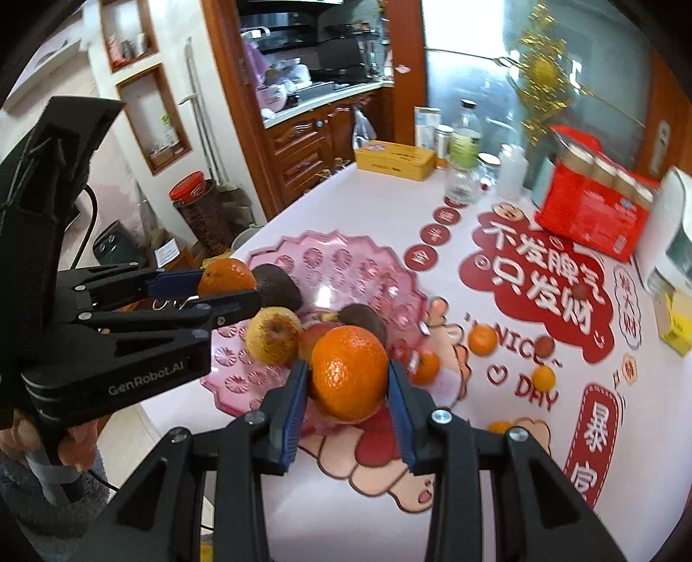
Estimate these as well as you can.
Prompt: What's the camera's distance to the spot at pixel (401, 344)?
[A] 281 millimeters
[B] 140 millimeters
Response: [A]

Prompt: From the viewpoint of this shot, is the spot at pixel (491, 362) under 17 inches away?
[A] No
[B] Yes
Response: [B]

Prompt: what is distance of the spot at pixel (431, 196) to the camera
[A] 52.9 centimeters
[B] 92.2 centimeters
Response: [A]

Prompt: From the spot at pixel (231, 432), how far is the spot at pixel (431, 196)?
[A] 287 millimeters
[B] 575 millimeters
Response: [B]

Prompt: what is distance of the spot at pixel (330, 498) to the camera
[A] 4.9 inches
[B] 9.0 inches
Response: [B]

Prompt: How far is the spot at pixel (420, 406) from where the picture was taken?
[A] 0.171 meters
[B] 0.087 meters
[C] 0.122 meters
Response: [B]

